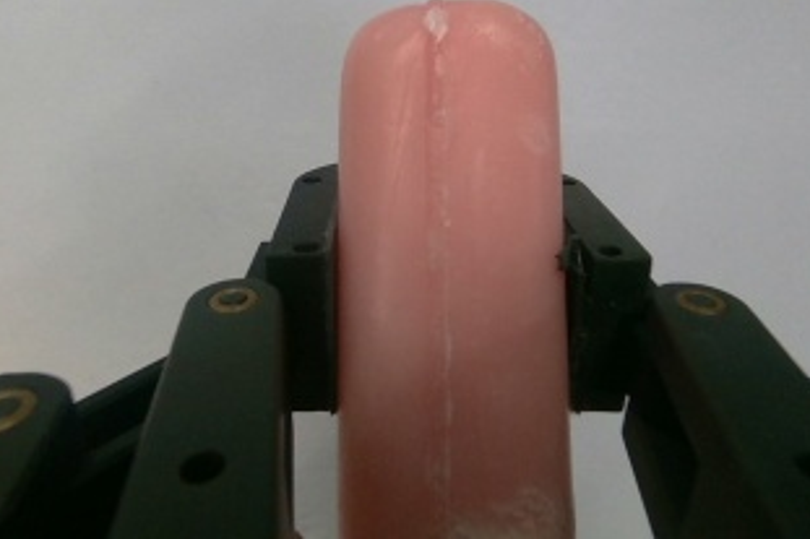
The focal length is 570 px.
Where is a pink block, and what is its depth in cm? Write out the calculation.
Position in the image: (423, 358)
Endpoints: (339, 273), (555, 268)
Apparent size = √((555 - 339)² + (273 - 268)²) = 216 px
Physical size ≈ 3.1 cm
Depth = focal length × physical size / apparent size = 570 × 3.1 / 216 = 8.2 cm
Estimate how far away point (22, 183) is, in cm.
17.5
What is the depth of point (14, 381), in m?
0.062
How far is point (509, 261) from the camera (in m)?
0.077
